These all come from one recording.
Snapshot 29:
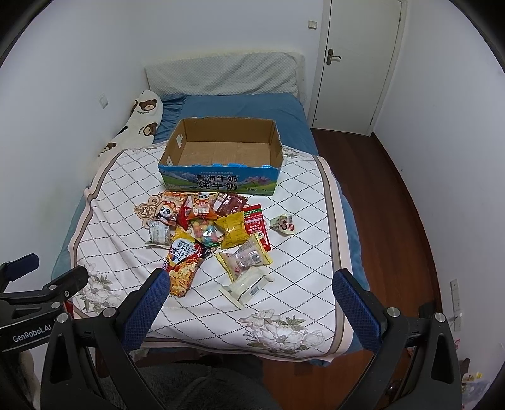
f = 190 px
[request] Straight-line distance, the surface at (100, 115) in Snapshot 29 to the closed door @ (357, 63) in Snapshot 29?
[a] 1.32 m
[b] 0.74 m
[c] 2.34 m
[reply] c
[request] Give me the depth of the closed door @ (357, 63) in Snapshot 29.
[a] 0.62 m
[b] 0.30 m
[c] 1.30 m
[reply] c
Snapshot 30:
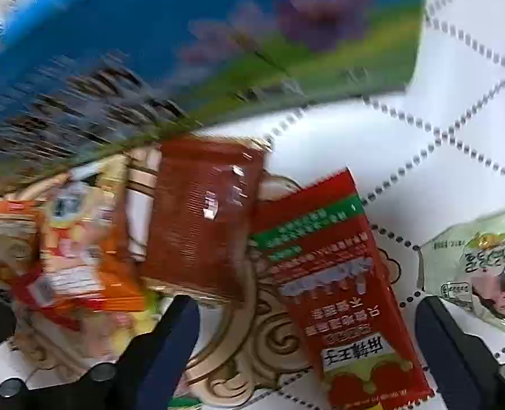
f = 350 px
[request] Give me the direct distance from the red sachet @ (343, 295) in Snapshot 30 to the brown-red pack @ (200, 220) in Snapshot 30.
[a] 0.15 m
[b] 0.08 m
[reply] b
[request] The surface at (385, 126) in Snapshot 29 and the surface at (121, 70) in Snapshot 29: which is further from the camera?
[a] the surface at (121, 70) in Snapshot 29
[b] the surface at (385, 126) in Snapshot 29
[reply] b
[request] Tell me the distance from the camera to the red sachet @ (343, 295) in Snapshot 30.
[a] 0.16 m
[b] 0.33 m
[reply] a
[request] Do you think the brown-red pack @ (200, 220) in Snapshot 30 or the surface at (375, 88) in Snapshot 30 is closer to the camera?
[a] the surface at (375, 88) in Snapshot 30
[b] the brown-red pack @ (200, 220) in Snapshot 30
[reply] a
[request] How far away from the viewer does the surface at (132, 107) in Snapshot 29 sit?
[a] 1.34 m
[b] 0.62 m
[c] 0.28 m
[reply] a
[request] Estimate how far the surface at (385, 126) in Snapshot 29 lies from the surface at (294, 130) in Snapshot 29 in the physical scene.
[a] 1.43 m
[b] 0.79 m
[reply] a
